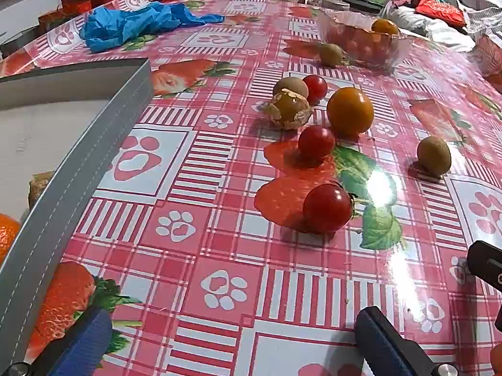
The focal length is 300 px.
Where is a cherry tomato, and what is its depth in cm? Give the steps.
Location: (327, 210)
Opposite edges: (313, 188), (340, 228)
Size in the image = √((340 - 313)² + (228 - 188)²) = 48 px
True size ≈ 2.2 cm
Distance from the camera = focal length · true size / size in the image = 300 · 2.2 / 48 = 13.8 cm
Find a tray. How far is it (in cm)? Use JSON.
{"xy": [21, 126], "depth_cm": 20.1}
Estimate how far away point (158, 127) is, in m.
0.196
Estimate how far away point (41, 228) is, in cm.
10.9
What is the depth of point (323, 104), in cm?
22.0
